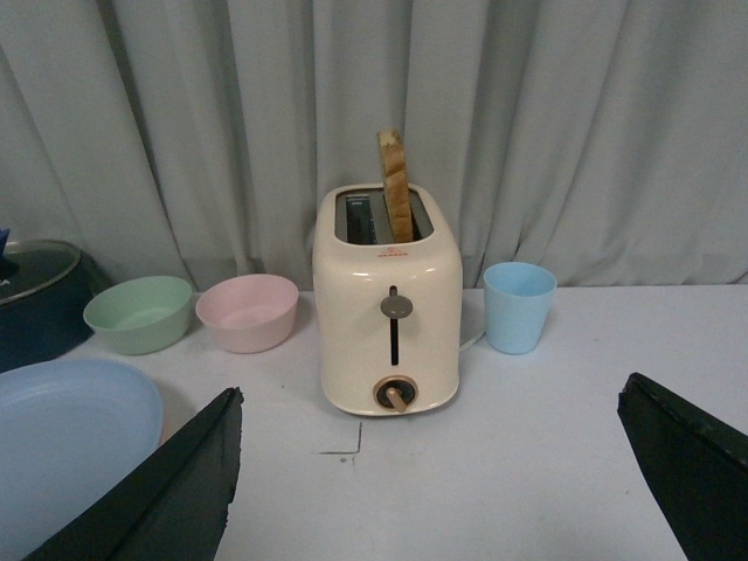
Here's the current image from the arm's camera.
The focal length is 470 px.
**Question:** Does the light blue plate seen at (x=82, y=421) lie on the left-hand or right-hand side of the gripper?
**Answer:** left

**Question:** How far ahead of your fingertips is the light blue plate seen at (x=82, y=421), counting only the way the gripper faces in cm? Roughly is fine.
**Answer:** about 23 cm

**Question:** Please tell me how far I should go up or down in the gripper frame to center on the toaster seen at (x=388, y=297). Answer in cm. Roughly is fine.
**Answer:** 12 cm down

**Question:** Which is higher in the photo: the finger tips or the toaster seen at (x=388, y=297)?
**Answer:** the toaster seen at (x=388, y=297)

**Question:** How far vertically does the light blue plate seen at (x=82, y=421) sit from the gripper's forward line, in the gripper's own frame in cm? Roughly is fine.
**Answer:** 26 cm down

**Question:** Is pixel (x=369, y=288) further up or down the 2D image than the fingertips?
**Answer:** up

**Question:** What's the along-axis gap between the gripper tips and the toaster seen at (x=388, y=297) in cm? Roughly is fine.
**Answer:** about 23 cm

